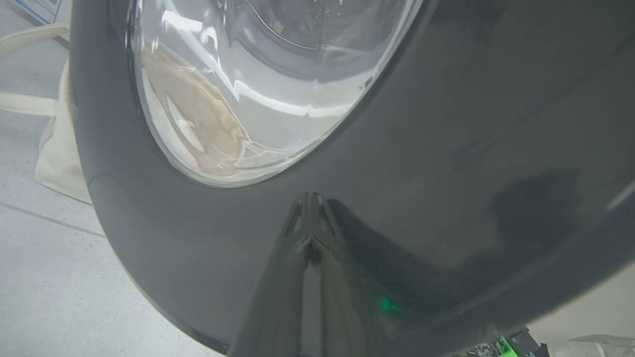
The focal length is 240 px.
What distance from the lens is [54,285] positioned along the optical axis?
39.5 centimetres

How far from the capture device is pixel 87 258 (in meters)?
0.444

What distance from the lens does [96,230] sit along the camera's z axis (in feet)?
1.525

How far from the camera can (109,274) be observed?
18.57 inches

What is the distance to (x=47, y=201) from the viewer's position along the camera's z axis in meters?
0.406

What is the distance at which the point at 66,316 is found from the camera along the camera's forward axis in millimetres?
401

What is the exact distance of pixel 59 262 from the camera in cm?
40.7

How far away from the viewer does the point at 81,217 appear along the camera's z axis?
1.465ft
